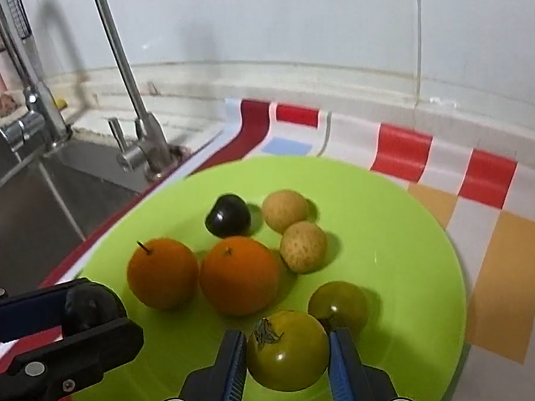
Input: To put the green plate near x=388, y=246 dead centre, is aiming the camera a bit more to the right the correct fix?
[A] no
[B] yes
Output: B
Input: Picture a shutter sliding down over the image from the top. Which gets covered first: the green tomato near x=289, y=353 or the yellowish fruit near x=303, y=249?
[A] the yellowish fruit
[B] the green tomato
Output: A
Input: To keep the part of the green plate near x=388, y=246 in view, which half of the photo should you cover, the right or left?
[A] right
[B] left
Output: B
